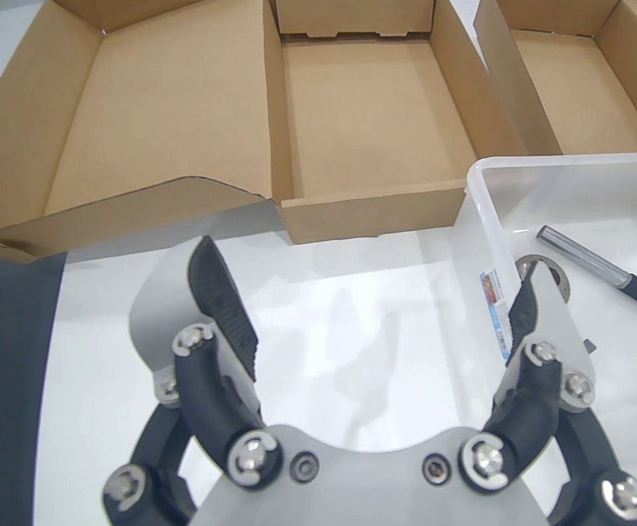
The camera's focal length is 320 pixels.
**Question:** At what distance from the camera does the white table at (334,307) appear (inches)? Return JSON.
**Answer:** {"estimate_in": 10.5}

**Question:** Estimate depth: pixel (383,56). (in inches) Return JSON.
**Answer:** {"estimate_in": 14.9}

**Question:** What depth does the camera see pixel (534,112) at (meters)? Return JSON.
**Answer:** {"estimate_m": 0.286}

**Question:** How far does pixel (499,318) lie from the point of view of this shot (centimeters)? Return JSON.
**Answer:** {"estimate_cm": 19.4}

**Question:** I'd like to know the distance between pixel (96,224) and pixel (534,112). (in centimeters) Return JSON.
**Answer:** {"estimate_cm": 39.2}

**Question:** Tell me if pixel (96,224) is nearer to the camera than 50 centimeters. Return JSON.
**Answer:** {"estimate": true}

